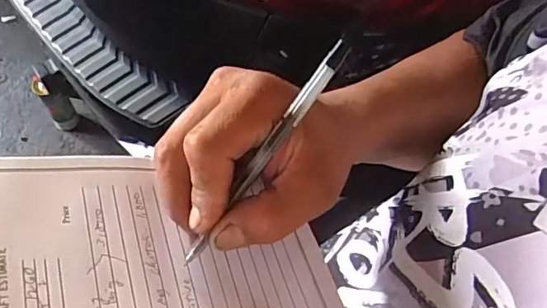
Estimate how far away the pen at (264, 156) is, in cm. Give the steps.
Edges: (348, 41), (185, 258)
Real span across the view ≈ 13.1 cm
Span in pixels = √((348 − 185)² + (258 − 41)²) = 271 px
Focal length ≈ 490 px
Distance from the camera = focal length × real span / span in pixels = 490 × 13.1 / 271 = 23.7 cm
